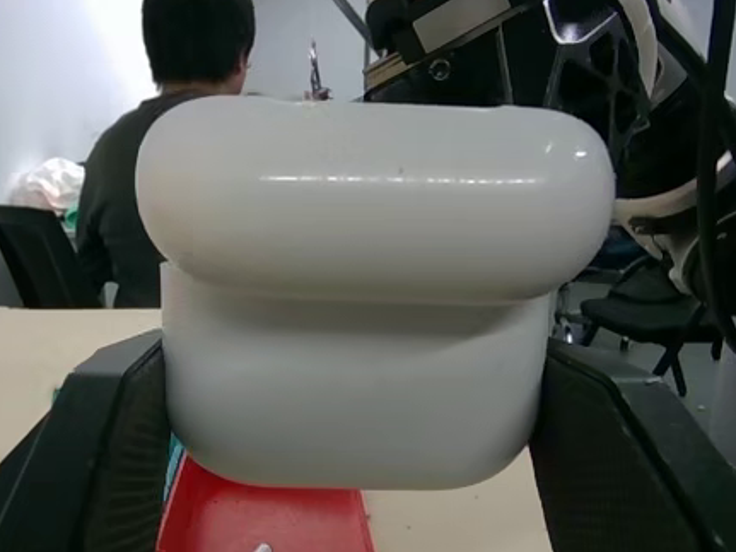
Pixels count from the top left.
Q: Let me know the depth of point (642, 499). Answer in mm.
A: 67 mm, roughly.
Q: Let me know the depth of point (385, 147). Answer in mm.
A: 78 mm, roughly.
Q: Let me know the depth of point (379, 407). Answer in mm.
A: 85 mm, roughly.
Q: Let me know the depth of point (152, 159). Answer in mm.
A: 76 mm, roughly.
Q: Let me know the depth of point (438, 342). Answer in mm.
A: 85 mm, roughly.
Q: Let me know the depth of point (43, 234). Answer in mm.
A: 992 mm, roughly.
